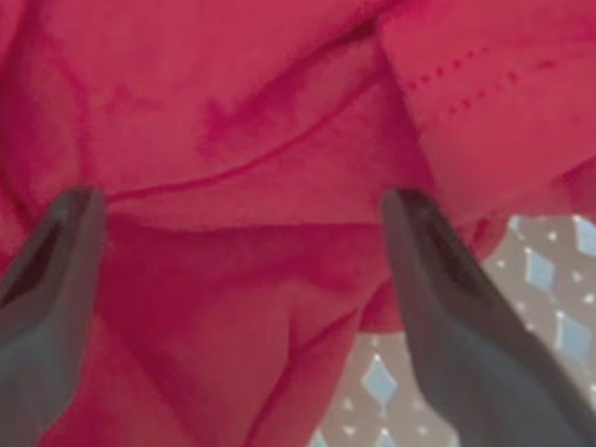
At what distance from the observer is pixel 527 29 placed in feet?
0.296

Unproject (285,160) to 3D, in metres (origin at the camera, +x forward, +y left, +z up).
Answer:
(0.098, 0.002, 0.009)

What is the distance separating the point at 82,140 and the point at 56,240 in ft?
0.055

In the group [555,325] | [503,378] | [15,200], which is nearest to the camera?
[503,378]

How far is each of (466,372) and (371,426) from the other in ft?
0.197

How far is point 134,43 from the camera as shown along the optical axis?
9.1 centimetres

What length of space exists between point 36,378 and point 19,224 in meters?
0.026

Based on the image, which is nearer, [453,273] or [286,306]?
[453,273]

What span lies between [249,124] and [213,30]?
1.4cm

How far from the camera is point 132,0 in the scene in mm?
90

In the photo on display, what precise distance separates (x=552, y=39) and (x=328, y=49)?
0.029m

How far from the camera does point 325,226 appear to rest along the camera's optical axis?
0.106 metres

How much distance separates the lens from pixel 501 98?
89mm

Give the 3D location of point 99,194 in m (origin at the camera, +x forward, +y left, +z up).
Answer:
(0.094, 0.026, 0.004)

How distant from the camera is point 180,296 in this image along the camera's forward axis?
0.103m

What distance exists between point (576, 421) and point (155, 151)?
2.30 inches

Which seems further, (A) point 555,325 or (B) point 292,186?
(A) point 555,325

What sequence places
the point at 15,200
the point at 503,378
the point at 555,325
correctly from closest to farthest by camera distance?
the point at 503,378 < the point at 15,200 < the point at 555,325

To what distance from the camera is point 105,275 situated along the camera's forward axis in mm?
101

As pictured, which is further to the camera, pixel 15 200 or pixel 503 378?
pixel 15 200

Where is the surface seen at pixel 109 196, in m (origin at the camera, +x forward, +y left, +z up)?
(0.097, 0.026, 0.004)

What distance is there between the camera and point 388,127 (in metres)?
0.097

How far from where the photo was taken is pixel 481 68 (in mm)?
89
